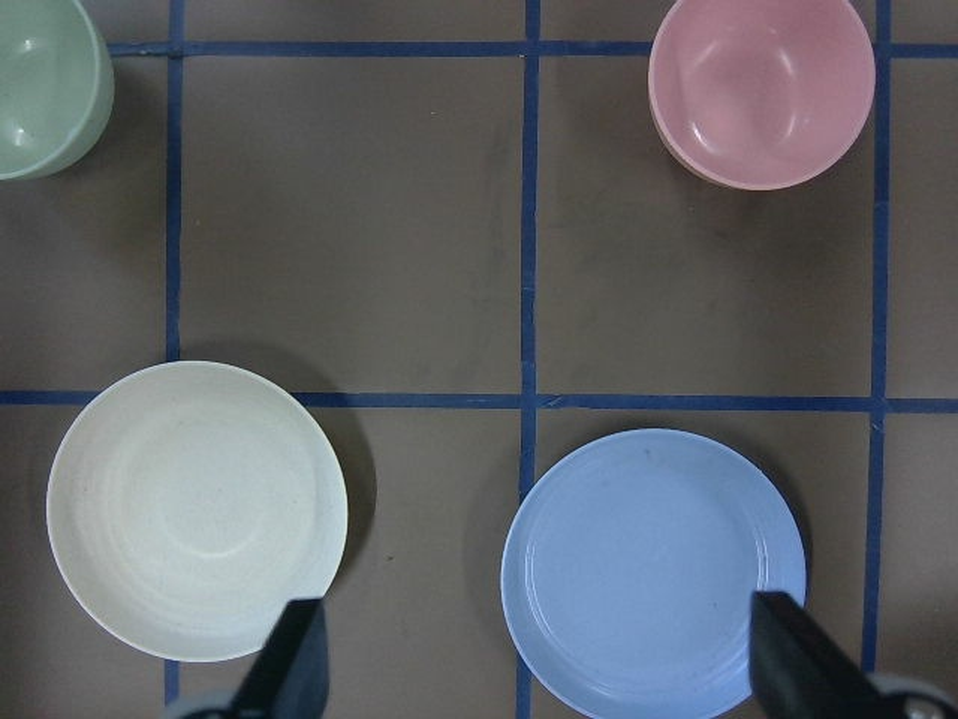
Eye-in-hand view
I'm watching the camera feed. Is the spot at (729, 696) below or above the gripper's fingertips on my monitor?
below
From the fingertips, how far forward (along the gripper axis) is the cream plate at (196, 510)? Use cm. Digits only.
30.8
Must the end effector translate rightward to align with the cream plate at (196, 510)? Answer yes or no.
no
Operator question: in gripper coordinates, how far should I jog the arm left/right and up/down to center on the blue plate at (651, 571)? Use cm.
10.3 right, 12.0 down
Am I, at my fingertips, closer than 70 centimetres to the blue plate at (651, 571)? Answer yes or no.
yes
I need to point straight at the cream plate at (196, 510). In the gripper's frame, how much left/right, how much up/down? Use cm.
21.1 left, 7.7 down
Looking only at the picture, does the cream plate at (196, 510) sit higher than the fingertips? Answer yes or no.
yes
